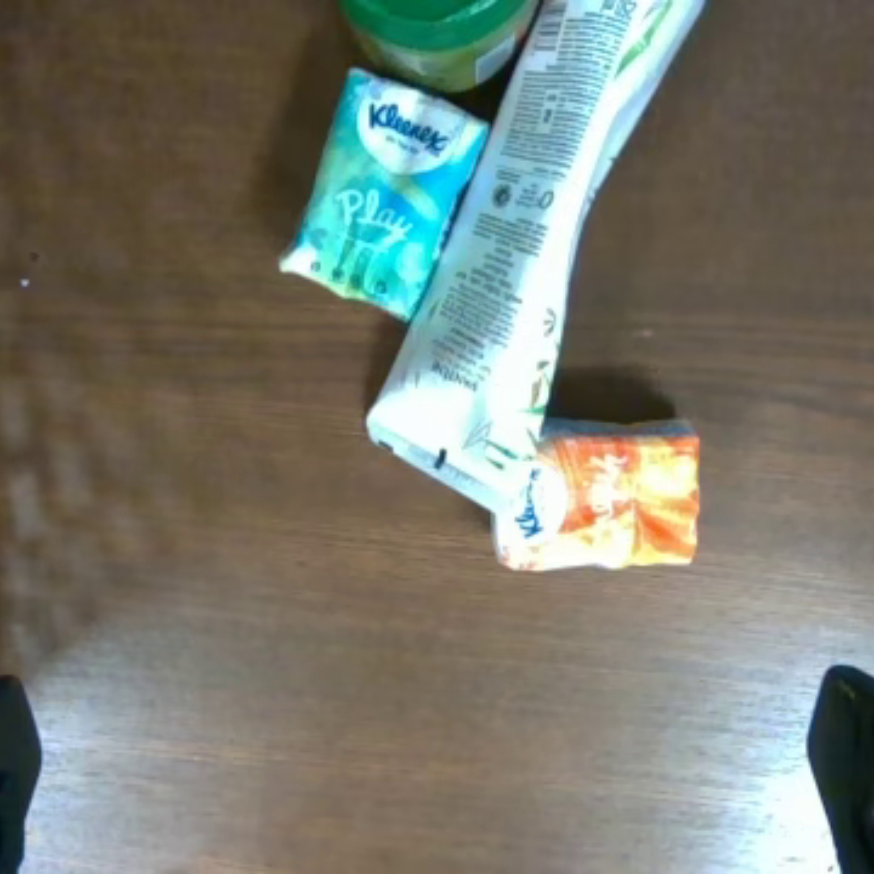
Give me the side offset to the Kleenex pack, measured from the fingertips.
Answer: 14 mm left
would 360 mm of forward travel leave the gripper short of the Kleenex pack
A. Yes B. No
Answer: B.
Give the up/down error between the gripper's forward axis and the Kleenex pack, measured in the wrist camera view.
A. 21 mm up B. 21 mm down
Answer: A.
